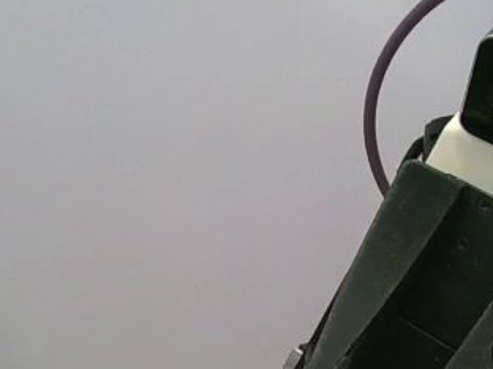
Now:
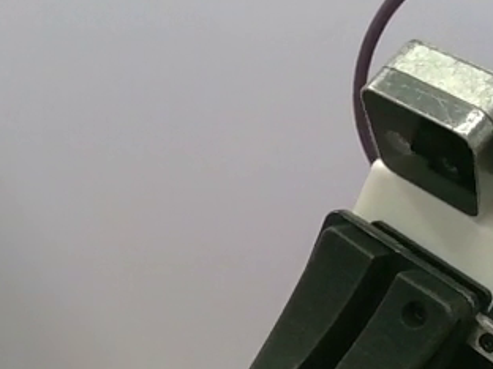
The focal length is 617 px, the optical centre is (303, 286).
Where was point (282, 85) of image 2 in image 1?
[229, 139]
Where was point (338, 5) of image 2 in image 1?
[284, 65]
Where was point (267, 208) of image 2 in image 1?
[214, 260]
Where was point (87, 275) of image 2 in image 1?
[24, 329]
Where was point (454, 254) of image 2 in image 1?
moved
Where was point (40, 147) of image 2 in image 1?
out of view
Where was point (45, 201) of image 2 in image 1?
out of view
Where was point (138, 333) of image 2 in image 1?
out of view
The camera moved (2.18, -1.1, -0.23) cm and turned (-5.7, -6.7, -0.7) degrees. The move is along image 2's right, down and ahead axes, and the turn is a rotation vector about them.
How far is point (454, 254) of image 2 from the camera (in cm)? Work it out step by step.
In image 1: it moved, so can't triangulate
Depth ≈ 19.6 cm
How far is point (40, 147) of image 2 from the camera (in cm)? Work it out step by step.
In image 1: out of view, so can't triangulate
Depth ≈ 66.1 cm
